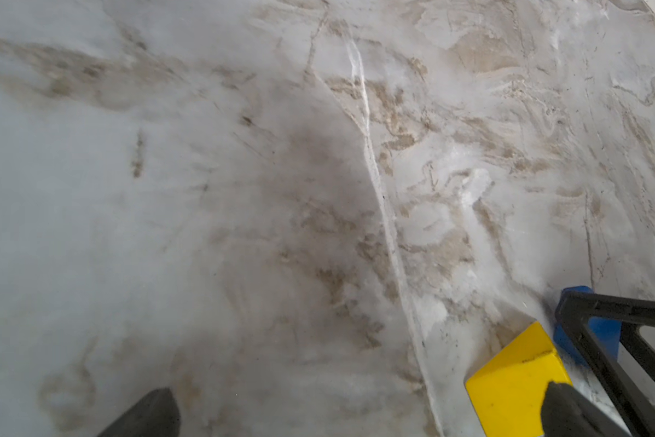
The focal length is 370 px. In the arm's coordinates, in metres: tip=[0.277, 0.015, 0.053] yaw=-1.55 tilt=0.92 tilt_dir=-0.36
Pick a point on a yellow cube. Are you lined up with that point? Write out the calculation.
Yellow cube: pixel (512, 384)
Where the gripper would land if it went straight down: (301, 397)
Gap right in the picture ≈ 0.089 m
Gap up in the picture ≈ 0.001 m
Picture right, in the arm's axes = (cos(yaw), sin(yaw)) = (cos(-1.55), sin(-1.55)) = (0.021, -1.000)
Picture up, in the arm's axes = (-sin(yaw), cos(yaw)) = (1.000, 0.021)
Move = gap right × picture right + gap up × picture up = 0.089 × (0.021, -1.000) + 0.001 × (1.000, 0.021) = (0.003, -0.089) m
New position = tip + move = (0.277, 0.015) + (0.003, -0.089) = (0.280, -0.074) m
Length of the move = √(0.003² + (-0.089)²) = 0.089 m
Lined up (within 0.02 m)? 0.089 ≥ 0.02, so no
